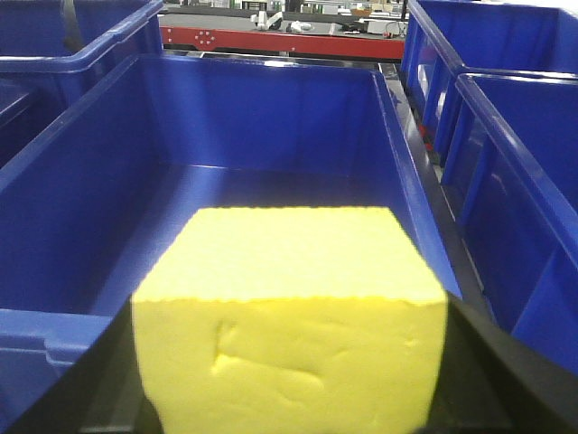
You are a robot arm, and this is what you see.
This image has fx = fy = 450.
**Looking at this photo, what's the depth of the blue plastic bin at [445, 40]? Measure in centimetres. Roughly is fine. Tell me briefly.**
About 77 centimeters from the camera.

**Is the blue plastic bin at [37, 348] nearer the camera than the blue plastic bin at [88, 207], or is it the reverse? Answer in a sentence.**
The blue plastic bin at [37, 348] is closer.

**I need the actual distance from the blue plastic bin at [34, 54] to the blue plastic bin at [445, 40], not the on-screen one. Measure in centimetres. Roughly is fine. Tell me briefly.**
approx 76 centimeters

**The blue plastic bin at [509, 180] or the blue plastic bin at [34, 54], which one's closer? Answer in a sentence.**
I'd say the blue plastic bin at [509, 180].

